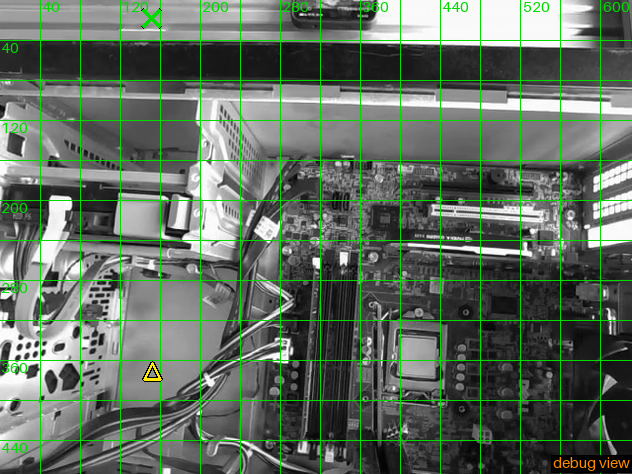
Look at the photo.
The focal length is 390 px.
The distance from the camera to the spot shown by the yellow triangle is 0.286 meters.
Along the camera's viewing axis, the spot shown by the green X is 0.270 meters out.
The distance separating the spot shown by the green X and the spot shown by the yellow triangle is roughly 0.252 meters.
